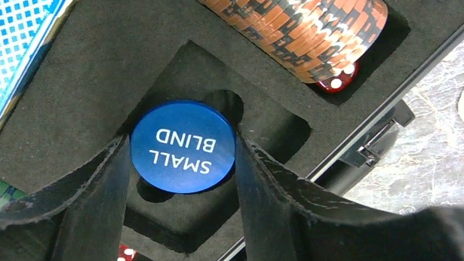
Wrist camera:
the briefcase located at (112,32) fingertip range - 5.9 cm
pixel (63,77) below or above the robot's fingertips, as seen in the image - above
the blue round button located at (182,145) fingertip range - 0.4 cm
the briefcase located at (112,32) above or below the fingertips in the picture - above
